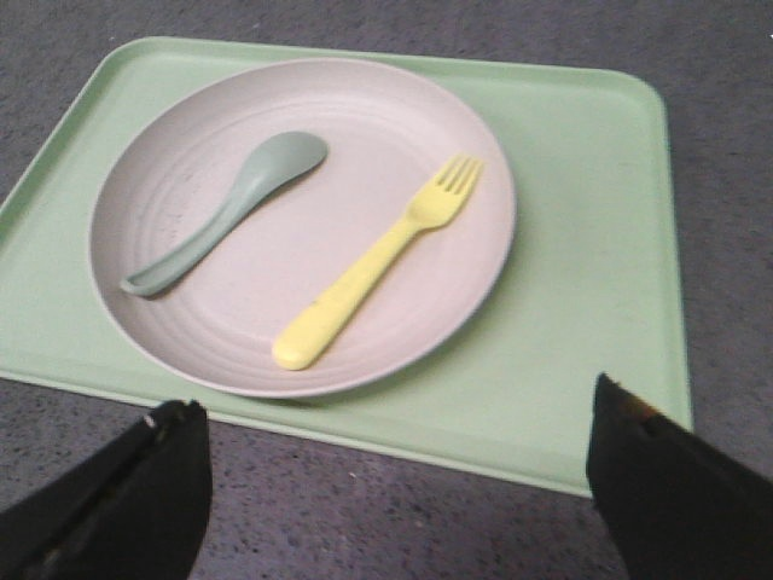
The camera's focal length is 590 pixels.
Which one are the fingertips closer to: the yellow fork at (373, 259) or the plate at (181, 181)? the yellow fork
Relative to my fingertips, how far to the side is the tray at (579, 242)? 0.103 m right
Is the tool tip left of the teal spoon at (230, 206)? no
Estimate the distance between the camera and the tray at (579, 242). 0.326 m
how far away is the teal spoon at (230, 206) from the camera in this shot 0.344 m
